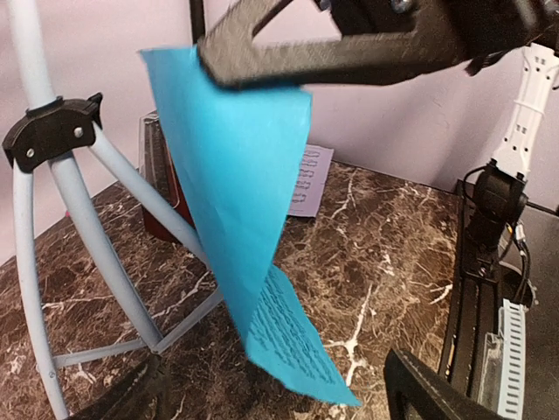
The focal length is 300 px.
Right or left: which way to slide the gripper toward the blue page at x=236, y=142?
left
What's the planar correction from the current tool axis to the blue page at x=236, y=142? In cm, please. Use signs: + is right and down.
[-1.2, -7.2]
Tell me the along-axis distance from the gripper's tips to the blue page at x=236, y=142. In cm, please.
1.8
